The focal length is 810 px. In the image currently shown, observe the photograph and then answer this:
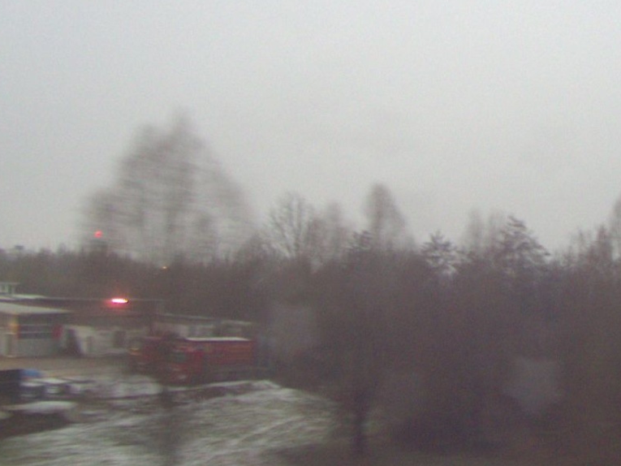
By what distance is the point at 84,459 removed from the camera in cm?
4338

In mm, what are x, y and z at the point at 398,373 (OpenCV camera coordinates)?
(5887, 8964, 52861)

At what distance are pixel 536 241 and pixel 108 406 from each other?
126 feet

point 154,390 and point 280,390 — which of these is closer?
point 154,390

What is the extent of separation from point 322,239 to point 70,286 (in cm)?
1910

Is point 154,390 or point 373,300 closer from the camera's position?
point 154,390

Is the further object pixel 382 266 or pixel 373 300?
pixel 382 266

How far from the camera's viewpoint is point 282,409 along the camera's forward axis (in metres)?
62.5

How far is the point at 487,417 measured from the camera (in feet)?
164

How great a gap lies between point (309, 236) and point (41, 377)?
2258cm

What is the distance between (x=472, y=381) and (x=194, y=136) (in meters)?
24.5

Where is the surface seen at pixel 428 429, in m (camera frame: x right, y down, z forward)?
(7.63, 12.27, 51.21)

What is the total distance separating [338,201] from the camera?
48.3 m

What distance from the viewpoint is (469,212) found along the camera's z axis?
50762 millimetres

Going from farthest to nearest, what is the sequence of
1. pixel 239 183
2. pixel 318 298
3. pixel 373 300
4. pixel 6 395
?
pixel 6 395, pixel 318 298, pixel 373 300, pixel 239 183

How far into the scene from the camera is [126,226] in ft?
121

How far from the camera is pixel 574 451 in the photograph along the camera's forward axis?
17977 mm

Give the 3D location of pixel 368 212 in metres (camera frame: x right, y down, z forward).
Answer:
(3.54, -1.17, 48.46)

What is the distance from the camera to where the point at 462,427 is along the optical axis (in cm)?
5049

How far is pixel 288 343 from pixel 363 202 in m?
9.22

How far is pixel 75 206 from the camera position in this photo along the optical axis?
34.7m

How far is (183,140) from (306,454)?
1982cm

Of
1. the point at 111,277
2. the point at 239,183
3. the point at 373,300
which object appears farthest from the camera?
the point at 373,300
